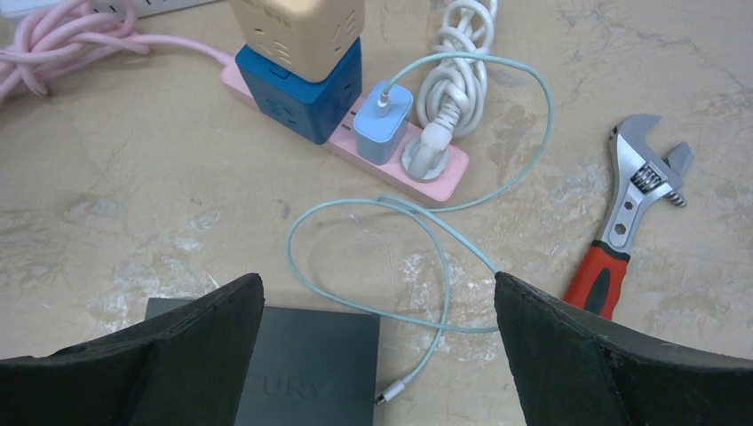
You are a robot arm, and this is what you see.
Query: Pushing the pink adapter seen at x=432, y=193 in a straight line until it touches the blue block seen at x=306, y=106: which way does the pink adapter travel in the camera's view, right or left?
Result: left
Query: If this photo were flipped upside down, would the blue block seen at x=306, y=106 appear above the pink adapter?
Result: no
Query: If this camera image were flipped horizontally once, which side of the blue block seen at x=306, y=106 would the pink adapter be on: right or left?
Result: left
